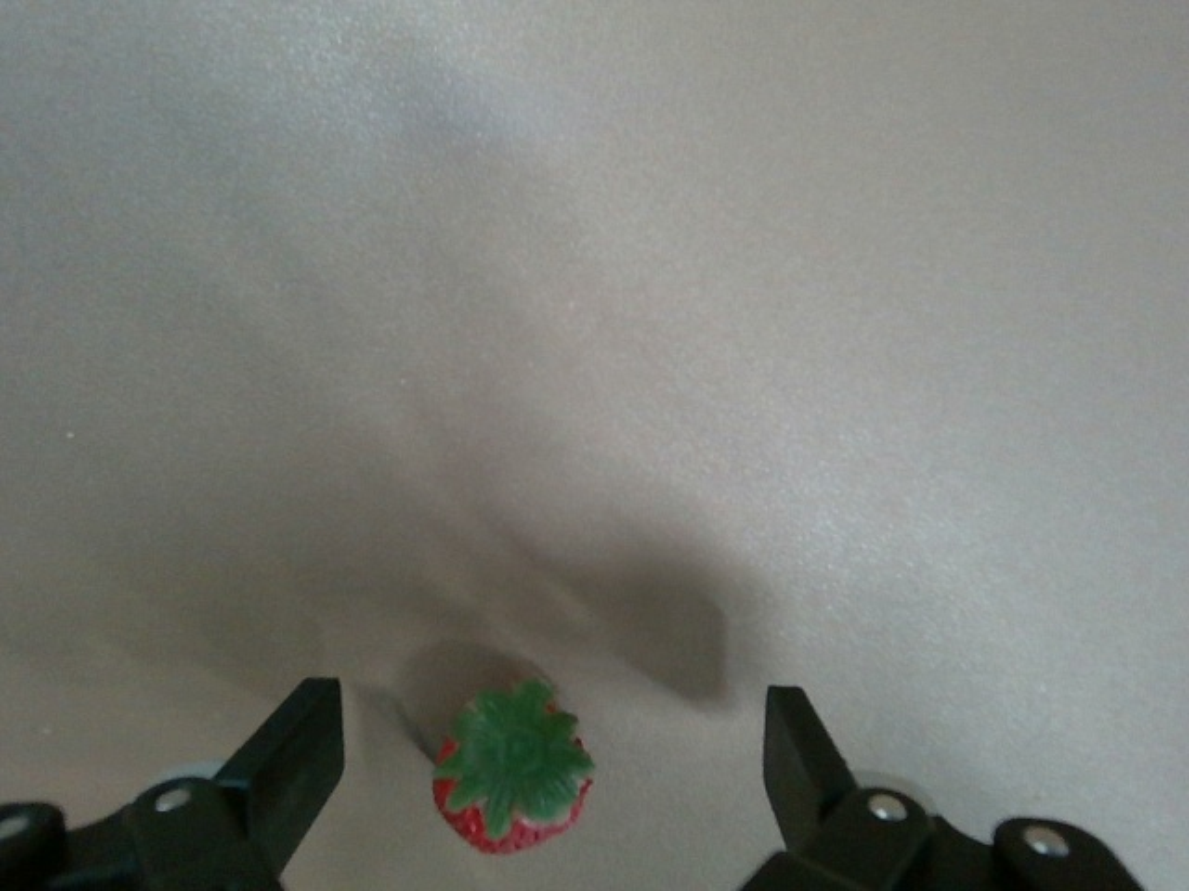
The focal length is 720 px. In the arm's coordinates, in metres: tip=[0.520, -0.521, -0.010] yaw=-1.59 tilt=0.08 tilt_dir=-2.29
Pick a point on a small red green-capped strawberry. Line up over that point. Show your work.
Small red green-capped strawberry: pixel (513, 769)
Spot straight below the gripper: (555, 725)
Offset right in the image ~ -0.008 m
Offset up in the image ~ 0.003 m
Image right, in the arm's axes = (cos(yaw), sin(yaw)) = (cos(-1.59), sin(-1.59)) = (-0.019, -1.000)
Image up, in the arm's axes = (-sin(yaw), cos(yaw)) = (1.000, -0.019)
Move = offset right * image right + offset up * image up = -0.008 * (-0.019, -1.000) + 0.003 * (1.000, -0.019) = (0.003, 0.008) m
Goal = tip + move = (0.520, -0.521) + (0.003, 0.008) = (0.523, -0.513) m
Length of the move = sqrt(0.003**2 + 0.008**2) = 0.009 m
Already lined up (within 0.02 m)? 0.009 < 0.02, so yes
